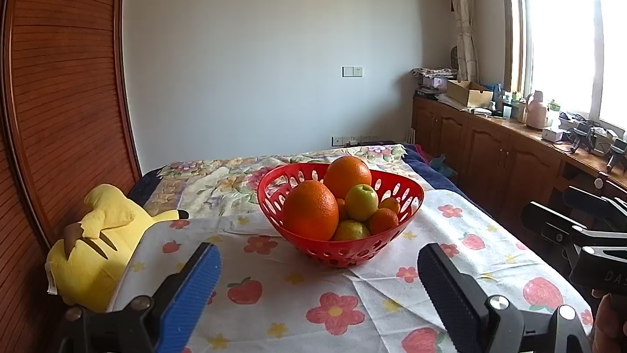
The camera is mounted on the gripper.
**Question:** Is the red perforated basket seen at (x=377, y=245) sitting left or right of the yellow plush toy seen at (x=98, y=237) in the photo?
**Answer:** right

**Question:** Relative to where the flowered white cloth seen at (x=332, y=325) is, is the yellow plush toy seen at (x=98, y=237) closer to the lens or farther from it?
**Answer:** farther

**Question:** Compared to the green apple seen at (x=361, y=200), does the yellow plush toy seen at (x=98, y=237) lie to the left or the right in this wrist-camera image?
**Answer:** left

**Question:** is the green apple seen at (x=361, y=200) less than 80 millimeters across
**Answer:** yes

